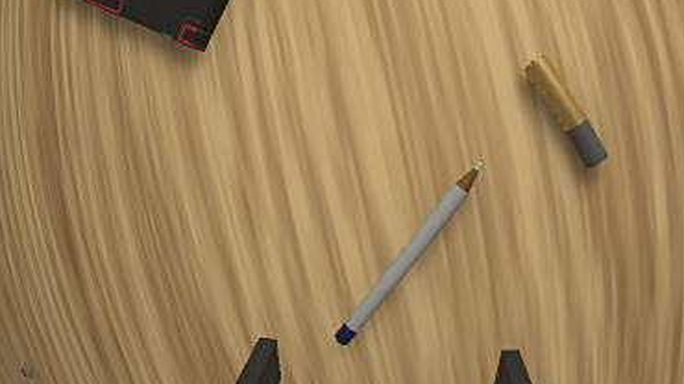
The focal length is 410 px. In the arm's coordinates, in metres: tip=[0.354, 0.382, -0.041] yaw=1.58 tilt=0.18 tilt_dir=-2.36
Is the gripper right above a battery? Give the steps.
Battery: pixel (566, 111)
Going straight down, the gripper lands at: (410, 293)
Offset right in the image ~ 0.054 m
Offset up in the image ~ 0.076 m
Image right, in the arm's axes = (cos(yaw), sin(yaw)) = (cos(1.58), sin(1.58)) = (-0.009, 1.000)
Image up, in the arm's axes = (-sin(yaw), cos(yaw)) = (-1.000, -0.009)
Move = offset right * image right + offset up * image up = 0.054 * (-0.009, 1.000) + 0.076 * (-1.000, -0.009) = (-0.076, 0.053) m
Goal = tip + move = (0.354, 0.382) + (-0.076, 0.053) = (0.278, 0.435) m
Length of the move = sqrt((-0.076)**2 + 0.053**2) = 0.093 m
Lined up (within 0.02 m)? 0.093 >= 0.02, so no
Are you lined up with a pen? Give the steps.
Pen: pixel (407, 257)
Going straight down, the gripper lands at: (410, 293)
Offset right in the image ~ -0.002 m
Offset up in the image ~ 0.017 m
Image right, in the arm's axes = (cos(yaw), sin(yaw)) = (cos(1.58), sin(1.58)) = (-0.009, 1.000)
Image up, in the arm's axes = (-sin(yaw), cos(yaw)) = (-1.000, -0.009)
Move = offset right * image right + offset up * image up = -0.002 * (-0.009, 1.000) + 0.017 * (-1.000, -0.009) = (-0.017, -0.002) m
Goal = tip + move = (0.354, 0.382) + (-0.017, -0.002) = (0.337, 0.380) m
Length of the move = sqrt((-0.017)**2 + (-0.002)**2) = 0.017 m
Lined up (within 0.02 m)? 0.017 < 0.02, so yes
